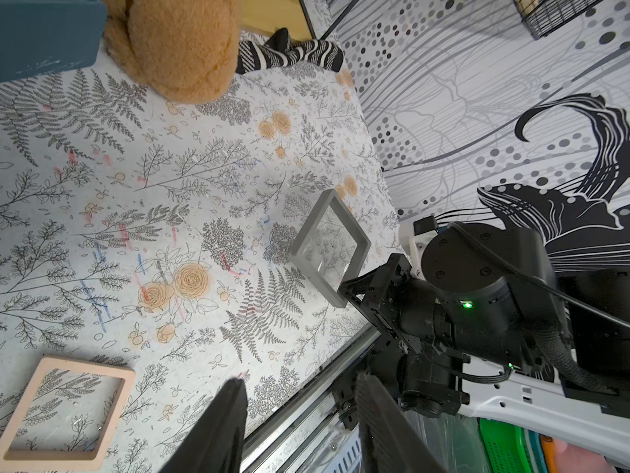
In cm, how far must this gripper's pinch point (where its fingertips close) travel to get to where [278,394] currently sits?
29.2

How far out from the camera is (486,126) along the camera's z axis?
0.58 metres

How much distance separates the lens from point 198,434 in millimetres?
68

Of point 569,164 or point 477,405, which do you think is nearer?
point 477,405

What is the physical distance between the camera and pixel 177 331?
0.908 feet

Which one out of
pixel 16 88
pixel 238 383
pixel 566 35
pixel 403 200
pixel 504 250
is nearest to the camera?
pixel 238 383

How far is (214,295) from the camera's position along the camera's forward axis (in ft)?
1.02

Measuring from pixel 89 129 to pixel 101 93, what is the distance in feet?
0.14

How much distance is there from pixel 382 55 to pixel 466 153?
0.30 meters

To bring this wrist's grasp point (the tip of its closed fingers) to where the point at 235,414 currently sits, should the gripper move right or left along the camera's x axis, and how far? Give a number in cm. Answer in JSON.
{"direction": "left", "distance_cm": 2.0}

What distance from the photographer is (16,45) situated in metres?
0.16

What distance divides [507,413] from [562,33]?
582 mm

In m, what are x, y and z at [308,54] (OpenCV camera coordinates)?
(-0.014, -0.334, 0.522)

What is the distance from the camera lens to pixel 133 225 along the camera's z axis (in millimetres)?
267

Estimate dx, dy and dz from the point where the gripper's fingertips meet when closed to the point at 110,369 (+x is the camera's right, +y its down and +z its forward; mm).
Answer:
(-174, 58, 124)

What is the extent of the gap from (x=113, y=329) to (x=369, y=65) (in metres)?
0.75

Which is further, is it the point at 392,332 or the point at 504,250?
the point at 392,332

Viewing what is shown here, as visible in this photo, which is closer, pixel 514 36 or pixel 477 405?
pixel 477 405

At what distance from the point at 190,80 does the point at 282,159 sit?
0.597 feet

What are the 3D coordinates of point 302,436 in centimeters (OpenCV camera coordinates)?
(-1.9, 25.2, 35.6)

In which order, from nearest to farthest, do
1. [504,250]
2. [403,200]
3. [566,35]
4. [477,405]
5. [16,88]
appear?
[504,250] → [16,88] → [477,405] → [566,35] → [403,200]

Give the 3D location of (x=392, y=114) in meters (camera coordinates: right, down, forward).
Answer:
(0.194, -0.292, 0.691)

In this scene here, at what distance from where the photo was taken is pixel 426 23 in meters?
0.60

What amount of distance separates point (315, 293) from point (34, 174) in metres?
0.35

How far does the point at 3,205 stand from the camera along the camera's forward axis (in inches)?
8.02

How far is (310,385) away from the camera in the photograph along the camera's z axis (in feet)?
1.26

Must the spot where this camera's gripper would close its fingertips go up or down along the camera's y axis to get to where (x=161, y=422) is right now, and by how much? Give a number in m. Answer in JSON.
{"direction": "down", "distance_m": 0.122}
